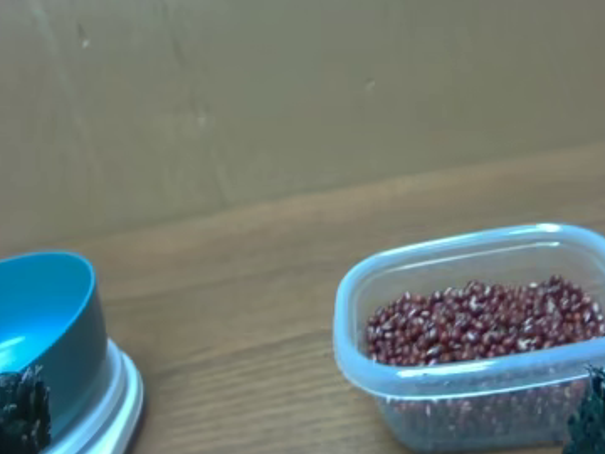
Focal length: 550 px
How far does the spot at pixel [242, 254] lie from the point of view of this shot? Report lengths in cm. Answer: Approx. 54.6 cm.
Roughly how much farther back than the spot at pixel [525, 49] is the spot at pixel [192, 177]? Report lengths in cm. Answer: Approx. 9.2 cm.
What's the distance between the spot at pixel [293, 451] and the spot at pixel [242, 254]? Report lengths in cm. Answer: Approx. 25.4 cm.
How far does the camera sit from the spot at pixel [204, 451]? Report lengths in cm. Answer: Approx. 33.7 cm.
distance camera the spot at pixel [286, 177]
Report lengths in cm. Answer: Approx. 63.5 cm.
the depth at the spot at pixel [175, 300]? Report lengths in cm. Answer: Approx. 49.9 cm.
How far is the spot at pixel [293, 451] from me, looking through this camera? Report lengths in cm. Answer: Approx. 32.1 cm.
